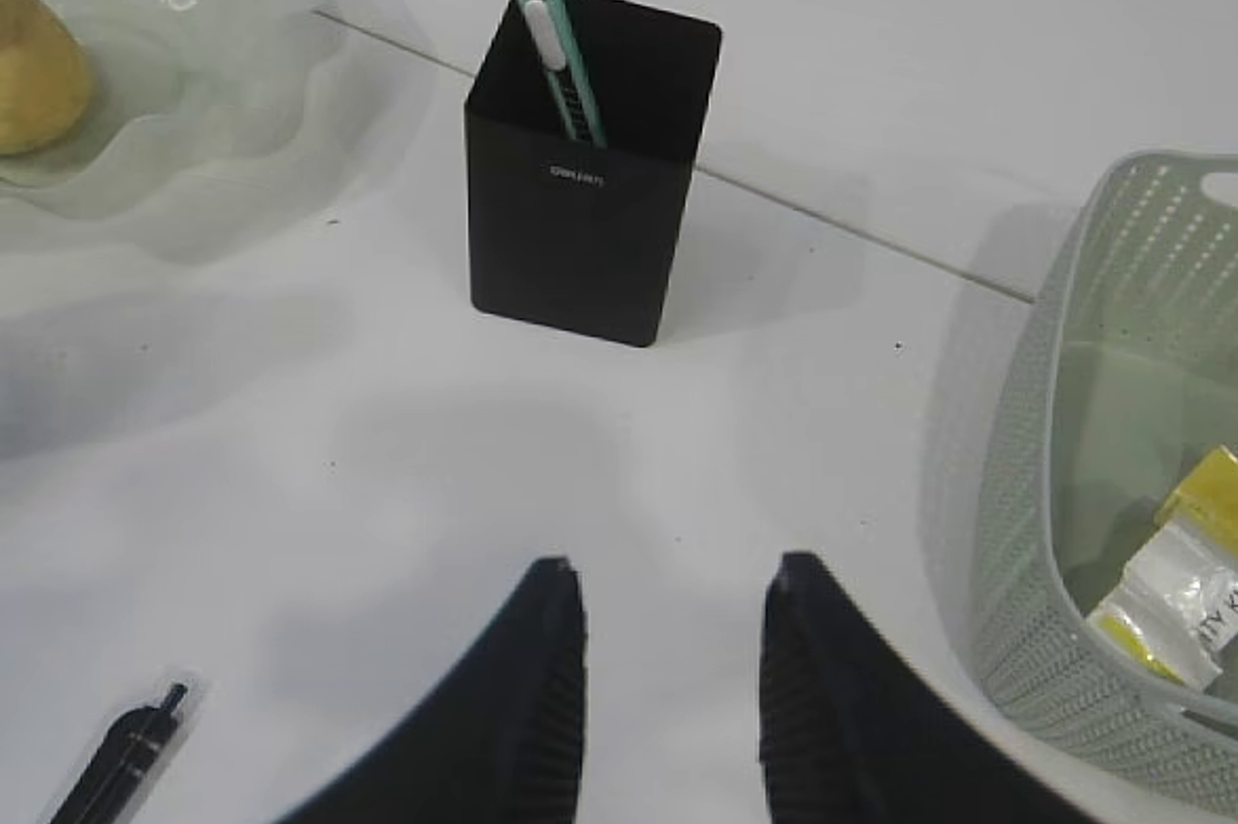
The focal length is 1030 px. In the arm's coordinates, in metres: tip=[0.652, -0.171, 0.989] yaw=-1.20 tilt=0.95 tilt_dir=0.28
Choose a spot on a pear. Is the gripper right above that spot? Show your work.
Pear: pixel (32, 81)
Spot straight below the gripper: (562, 810)
Offset right in the image ≈ -0.210 m
Offset up in the image ≈ 0.254 m
Image right, in the arm's axes = (cos(yaw), sin(yaw)) = (cos(-1.20), sin(-1.20)) = (0.362, -0.932)
Image up, in the arm's axes = (-sin(yaw), cos(yaw)) = (0.932, 0.362)
Move = offset right × image right + offset up × image up = -0.210 × (0.362, -0.932) + 0.254 × (0.932, 0.362) = (0.161, 0.288) m
Target = tip + move = (0.652, -0.171) + (0.161, 0.288) = (0.813, 0.117) m
Distance to move = √(0.161² + 0.288²) = 0.330 m
Lined up (within 0.02 m)? 0.330 ≥ 0.02, so no
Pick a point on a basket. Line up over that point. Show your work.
Basket: pixel (1118, 473)
Spot straight below the gripper: (562, 810)
Offset right in the image ≈ 0.207 m
Offset up in the image ≈ 0.121 m
Image right, in the arm's axes = (cos(yaw), sin(yaw)) = (cos(-1.20), sin(-1.20)) = (0.362, -0.932)
Image up, in the arm's axes = (-sin(yaw), cos(yaw)) = (0.932, 0.362)
Move = offset right × image right + offset up × image up = 0.207 × (0.362, -0.932) + 0.121 × (0.932, 0.362) = (0.188, -0.149) m
Target = tip + move = (0.652, -0.171) + (0.188, -0.149) = (0.840, -0.320) m
Distance to move = √(0.188² + (-0.149)²) = 0.240 m
Lined up already (within 0.02 m)? 0.240 ≥ 0.02, so no
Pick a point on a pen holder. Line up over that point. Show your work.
Pen holder: pixel (587, 178)
Spot straight below the gripper: (562, 810)
Offset right in the image ≈ -0.003 m
Offset up in the image ≈ 0.183 m
Image right, in the arm's axes = (cos(yaw), sin(yaw)) = (cos(-1.20), sin(-1.20)) = (0.362, -0.932)
Image up, in the arm's axes = (-sin(yaw), cos(yaw)) = (0.932, 0.362)
Move = offset right × image right + offset up × image up = -0.003 × (0.362, -0.932) + 0.183 × (0.932, 0.362) = (0.169, 0.069) m
Target = tip + move = (0.652, -0.171) + (0.169, 0.069) = (0.821, -0.102) m
Distance to move = √(0.169² + 0.069²) = 0.183 m
Lined up already (within 0.02 m)? 0.183 ≥ 0.02, so no
